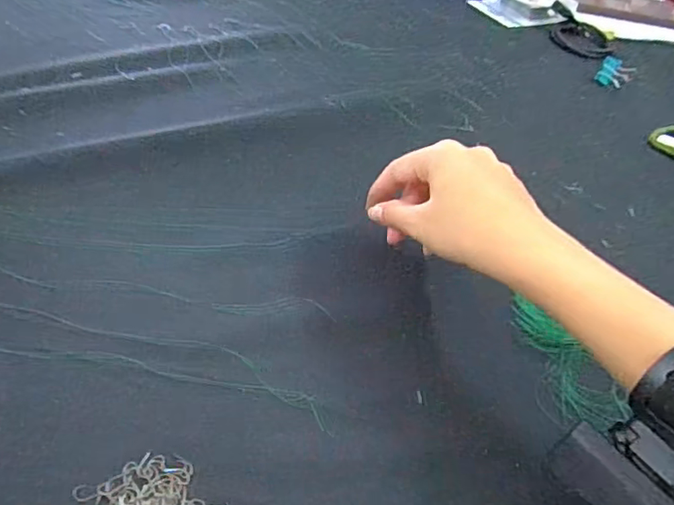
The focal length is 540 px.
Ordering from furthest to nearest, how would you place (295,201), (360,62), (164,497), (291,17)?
(291,17), (360,62), (295,201), (164,497)

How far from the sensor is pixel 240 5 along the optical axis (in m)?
0.625

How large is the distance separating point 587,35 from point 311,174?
48.3 centimetres

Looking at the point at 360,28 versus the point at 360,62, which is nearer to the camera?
the point at 360,62

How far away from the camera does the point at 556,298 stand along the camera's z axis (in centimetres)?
26.3

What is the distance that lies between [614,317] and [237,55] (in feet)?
1.397

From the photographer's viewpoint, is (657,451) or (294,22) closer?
(657,451)

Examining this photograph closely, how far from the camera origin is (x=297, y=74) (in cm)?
53.0

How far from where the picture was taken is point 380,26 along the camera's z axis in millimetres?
647

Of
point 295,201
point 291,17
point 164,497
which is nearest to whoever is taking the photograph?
point 164,497

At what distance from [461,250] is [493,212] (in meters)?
0.025

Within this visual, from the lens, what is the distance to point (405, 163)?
1.106 feet

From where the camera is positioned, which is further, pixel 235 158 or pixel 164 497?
pixel 235 158

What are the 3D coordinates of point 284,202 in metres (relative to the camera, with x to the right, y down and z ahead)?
(-0.040, -0.036, 0.397)

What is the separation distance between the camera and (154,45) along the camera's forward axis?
0.526m

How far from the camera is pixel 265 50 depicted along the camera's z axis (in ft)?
1.828

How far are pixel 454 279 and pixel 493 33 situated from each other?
476 millimetres

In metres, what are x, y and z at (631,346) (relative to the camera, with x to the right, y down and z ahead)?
(0.121, 0.040, 0.237)

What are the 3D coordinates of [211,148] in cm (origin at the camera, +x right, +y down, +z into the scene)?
(-10.0, -8.1, 41.5)

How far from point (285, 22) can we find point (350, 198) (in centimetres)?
31.6

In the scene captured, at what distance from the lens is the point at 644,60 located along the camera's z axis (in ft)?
2.218

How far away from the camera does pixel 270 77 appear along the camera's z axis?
1.691 feet

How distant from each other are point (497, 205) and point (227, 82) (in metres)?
0.307
